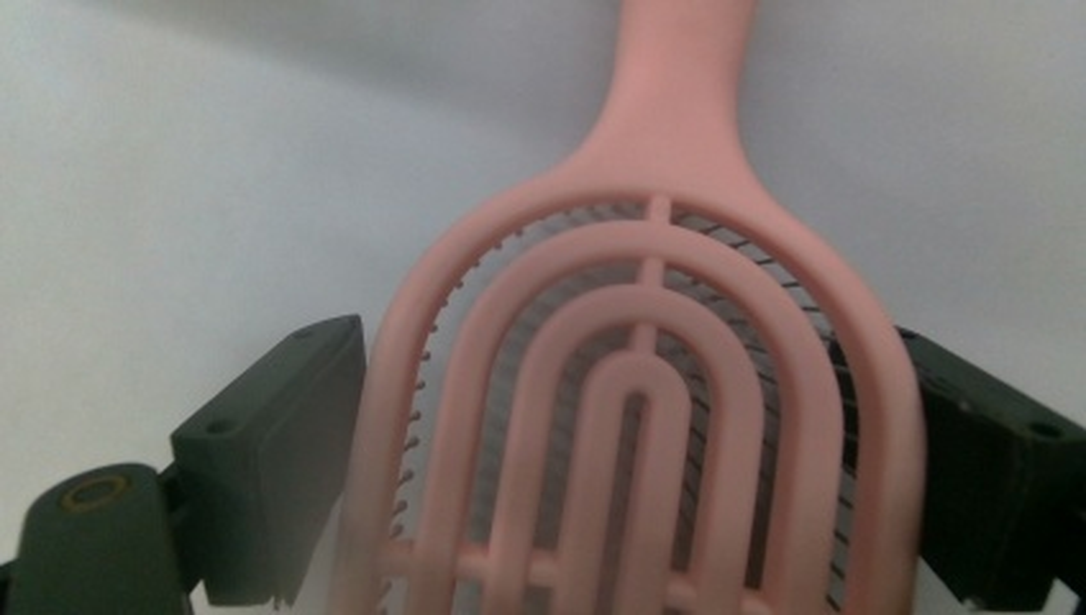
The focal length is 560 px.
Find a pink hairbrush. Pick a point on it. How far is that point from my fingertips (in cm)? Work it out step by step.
Where the fingertips would meet: pixel (586, 338), depth ≈ 11.2 cm
Pink hairbrush: pixel (605, 475), depth ≈ 6.5 cm
Forward = object depth - fingertip depth = 6.5 - 11.2 = -4.7 cm
Right of the fingertips ≈ -0.1 cm
Down from the fingertips ≈ 1.3 cm
Total distance = sqrt(forward^2 + right^2 + down^2) = sqrt((-4.7)^2 + (-0.1)^2 + 1.3^2) = 4.9 cm
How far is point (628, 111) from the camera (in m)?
0.085
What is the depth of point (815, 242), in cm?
6.9
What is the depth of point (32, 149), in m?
0.129
